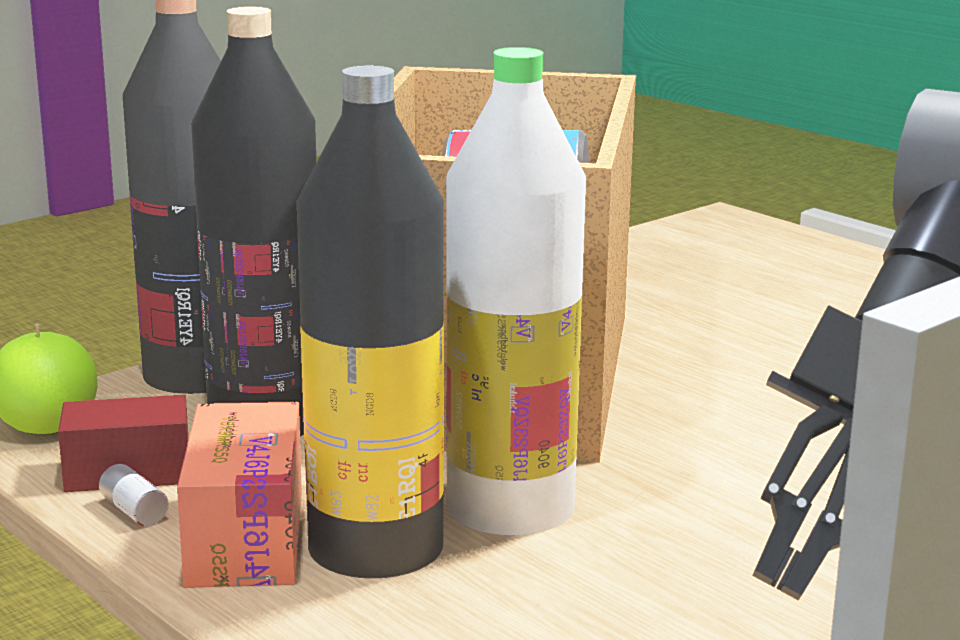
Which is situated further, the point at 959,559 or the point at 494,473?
the point at 494,473

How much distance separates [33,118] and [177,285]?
3.063m

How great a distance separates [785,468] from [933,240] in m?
0.138

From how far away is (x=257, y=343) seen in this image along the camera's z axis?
114.3 cm

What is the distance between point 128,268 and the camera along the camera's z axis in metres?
3.803

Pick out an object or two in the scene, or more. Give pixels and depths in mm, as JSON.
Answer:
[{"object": "box", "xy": [241, 495], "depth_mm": 956}, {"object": "bottle", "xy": [251, 217], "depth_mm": 1110}]

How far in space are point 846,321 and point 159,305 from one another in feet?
2.014

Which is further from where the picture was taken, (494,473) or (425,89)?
(425,89)

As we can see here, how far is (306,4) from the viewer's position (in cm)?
461.0

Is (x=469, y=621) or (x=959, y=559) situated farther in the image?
(x=469, y=621)

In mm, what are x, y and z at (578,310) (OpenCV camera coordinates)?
(63, -6, 1016)

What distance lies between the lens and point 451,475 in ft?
3.465

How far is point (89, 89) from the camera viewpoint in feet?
13.604

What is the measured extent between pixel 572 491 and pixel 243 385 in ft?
0.859

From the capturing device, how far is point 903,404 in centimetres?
48.6

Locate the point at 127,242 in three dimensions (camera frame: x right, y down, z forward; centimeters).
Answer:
(-88.9, -19.5, 399.0)

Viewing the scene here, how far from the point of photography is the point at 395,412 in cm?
95.1

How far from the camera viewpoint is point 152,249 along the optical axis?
1.218m
